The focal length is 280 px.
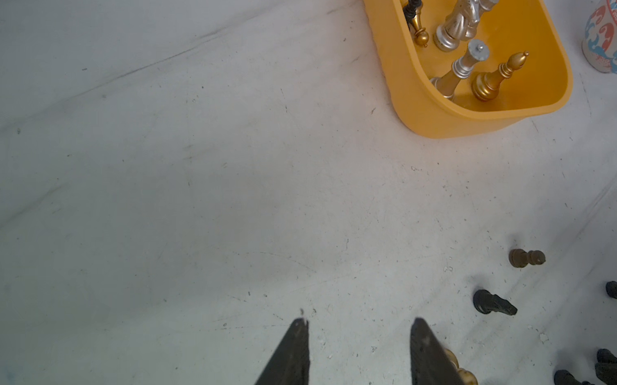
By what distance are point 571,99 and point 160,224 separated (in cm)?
43.8

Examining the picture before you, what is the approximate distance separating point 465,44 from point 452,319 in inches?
10.18

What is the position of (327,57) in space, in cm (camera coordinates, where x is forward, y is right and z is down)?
(24.3, 1.9, -11.5)

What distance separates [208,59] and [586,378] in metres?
0.405

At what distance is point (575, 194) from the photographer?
25.3 cm

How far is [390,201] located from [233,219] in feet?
0.396

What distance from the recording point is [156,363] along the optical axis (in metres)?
0.183

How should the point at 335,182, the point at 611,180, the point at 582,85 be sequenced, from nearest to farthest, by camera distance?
the point at 335,182 → the point at 611,180 → the point at 582,85

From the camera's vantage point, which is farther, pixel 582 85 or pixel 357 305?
pixel 582 85

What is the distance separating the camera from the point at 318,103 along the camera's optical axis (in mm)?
232

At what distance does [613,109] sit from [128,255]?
1.728 feet

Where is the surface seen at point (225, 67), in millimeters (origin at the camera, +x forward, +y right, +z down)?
(227, -63, -94)

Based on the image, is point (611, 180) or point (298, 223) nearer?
point (298, 223)

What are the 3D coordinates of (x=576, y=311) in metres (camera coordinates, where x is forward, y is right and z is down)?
(0.225, 0.248, 0.105)

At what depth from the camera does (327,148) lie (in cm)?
22.5

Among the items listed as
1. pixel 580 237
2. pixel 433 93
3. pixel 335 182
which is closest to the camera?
pixel 433 93

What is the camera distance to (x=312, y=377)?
0.624 ft

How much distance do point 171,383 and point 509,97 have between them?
13.75 inches

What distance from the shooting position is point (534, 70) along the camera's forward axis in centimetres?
22.5

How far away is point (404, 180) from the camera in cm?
22.9

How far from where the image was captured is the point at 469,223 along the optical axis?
22.9 centimetres

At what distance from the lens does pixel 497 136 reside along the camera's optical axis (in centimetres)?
25.3

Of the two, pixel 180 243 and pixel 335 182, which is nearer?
pixel 180 243
